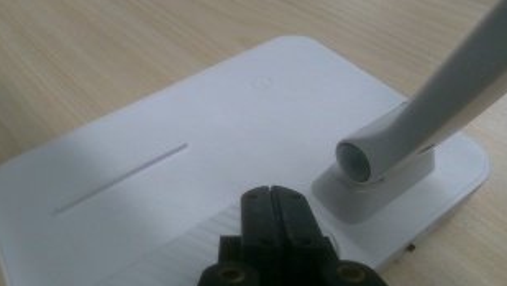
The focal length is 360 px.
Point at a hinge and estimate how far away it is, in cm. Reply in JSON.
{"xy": [358, 161], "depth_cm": 10.4}
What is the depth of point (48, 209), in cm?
13.3
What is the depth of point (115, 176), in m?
0.14
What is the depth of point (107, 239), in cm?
12.4
